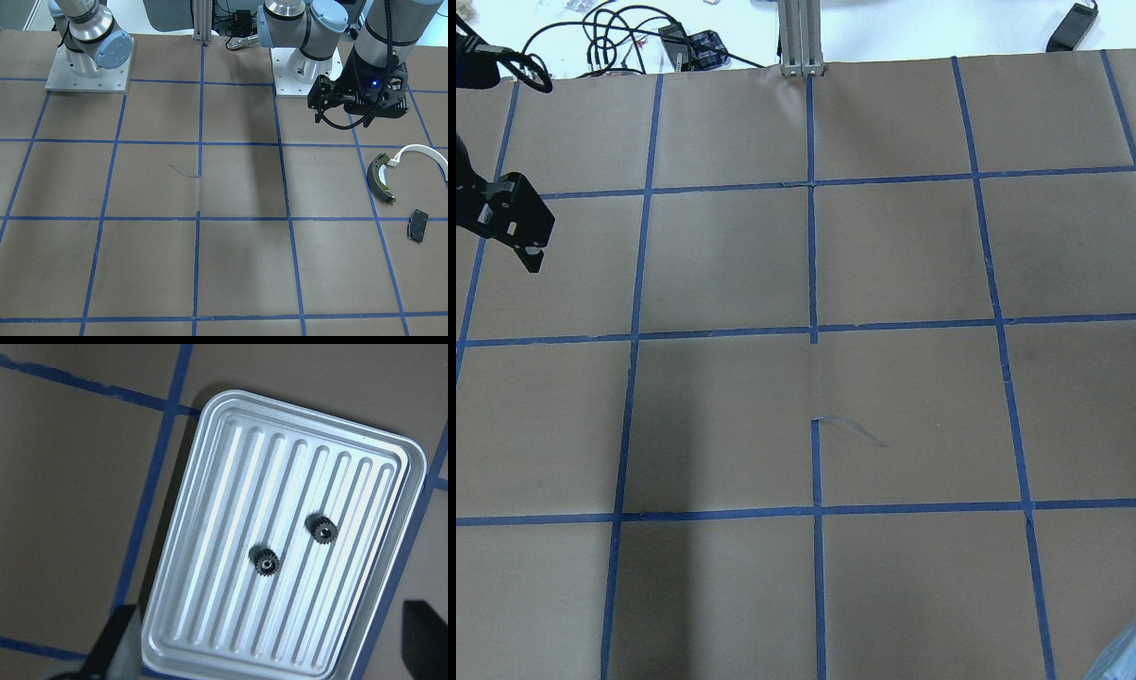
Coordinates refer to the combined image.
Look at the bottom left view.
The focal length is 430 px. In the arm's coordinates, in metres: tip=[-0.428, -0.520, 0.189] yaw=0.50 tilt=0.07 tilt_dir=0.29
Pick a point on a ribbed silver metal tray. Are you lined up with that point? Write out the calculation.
Ribbed silver metal tray: pixel (235, 467)
Going straight down, the gripper lands at: (232, 493)
Offset right in the image ≈ 0.002 m
Offset up in the image ≈ 0.023 m
Image right, in the arm's axes = (cos(yaw), sin(yaw)) = (cos(0.50), sin(0.50)) = (0.878, 0.479)
Image up, in the arm's axes = (-sin(yaw), cos(yaw)) = (-0.479, 0.878)
Move = offset right × image right + offset up × image up = 0.002 × (0.878, 0.479) + 0.023 × (-0.479, 0.878) = (-0.009, 0.021) m
Target = tip + move = (-0.428, -0.520) + (-0.009, 0.021) = (-0.437, -0.499) m
Length of the move = √((-0.009)² + 0.021²) = 0.023 m
Lined up (within 0.02 m)? 0.023 ≥ 0.02, so no
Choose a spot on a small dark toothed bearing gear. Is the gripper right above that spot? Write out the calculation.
Small dark toothed bearing gear: pixel (265, 562)
Going straight down, the gripper lands at: (232, 493)
Offset right in the image ≈ 0.027 m
Offset up in the image ≈ -0.063 m
Image right, in the arm's axes = (cos(yaw), sin(yaw)) = (cos(0.50), sin(0.50)) = (0.878, 0.479)
Image up, in the arm's axes = (-sin(yaw), cos(yaw)) = (-0.479, 0.878)
Move = offset right × image right + offset up × image up = 0.027 × (0.878, 0.479) + (-0.063) × (-0.479, 0.878) = (0.054, -0.042) m
Target = tip + move = (-0.428, -0.520) + (0.054, -0.042) = (-0.374, -0.562) m
Length of the move = √(0.054² + (-0.042)²) = 0.068 m
Lined up (within 0.02 m)? 0.068 ≥ 0.02, so no
